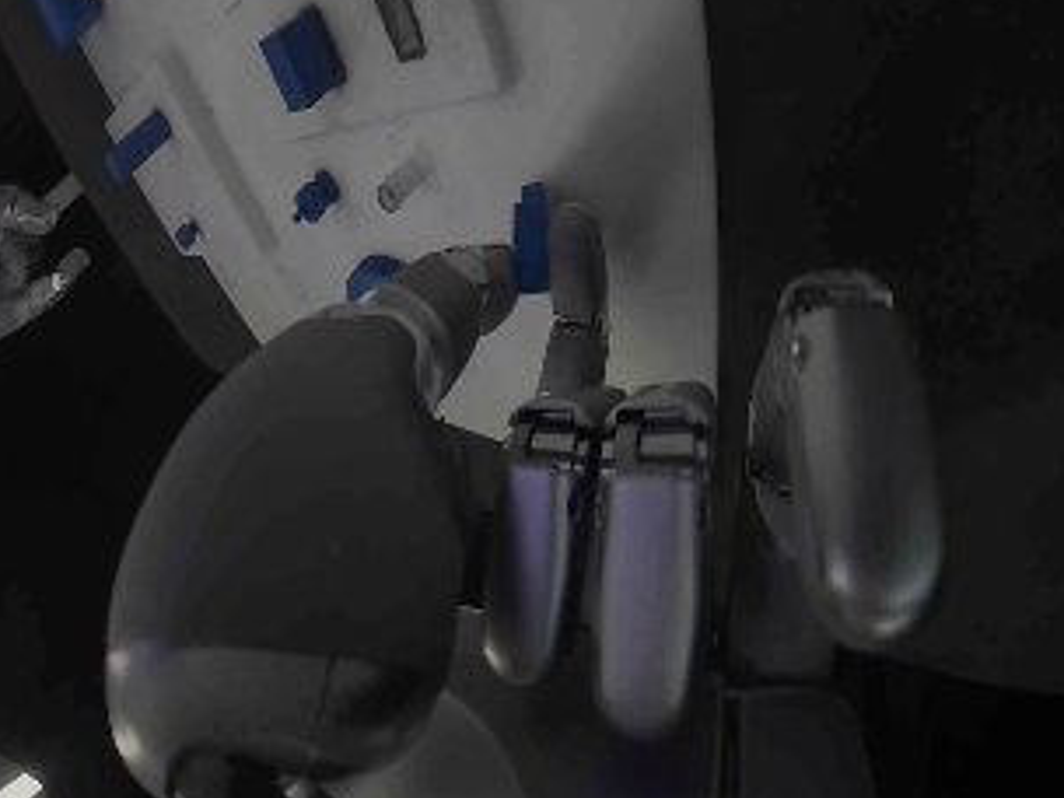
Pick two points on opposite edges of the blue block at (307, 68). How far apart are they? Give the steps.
Physical span ~ 2.0 cm
Endpoints: (286, 26), (320, 95)
Span in pixels = sqrt((320 - 286)**2 + (95 - 26)**2) = 77 px
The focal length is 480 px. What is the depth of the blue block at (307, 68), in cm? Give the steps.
Depth = focal length * physical span / span in pixels = 480 * 2.0 / 77 = 12.5 cm
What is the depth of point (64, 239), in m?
0.961
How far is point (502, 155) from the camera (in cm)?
14.1
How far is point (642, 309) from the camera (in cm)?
14.9
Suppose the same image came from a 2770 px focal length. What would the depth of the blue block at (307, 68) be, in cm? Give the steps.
Depth = focal length * physical span / span in pixels = 2770 * 2.0 / 77 = 71.9 cm
